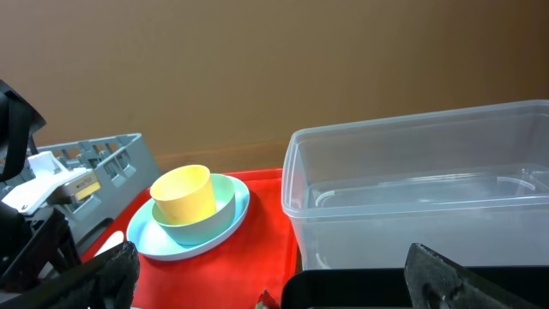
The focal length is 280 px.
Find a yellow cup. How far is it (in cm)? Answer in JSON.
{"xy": [182, 190], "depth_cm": 35.0}
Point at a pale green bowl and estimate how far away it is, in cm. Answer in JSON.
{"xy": [199, 232], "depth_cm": 34.7}
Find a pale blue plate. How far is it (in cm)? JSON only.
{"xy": [157, 245], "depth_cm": 37.6}
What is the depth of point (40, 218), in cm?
24.4
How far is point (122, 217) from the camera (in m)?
0.450
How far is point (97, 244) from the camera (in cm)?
40.0
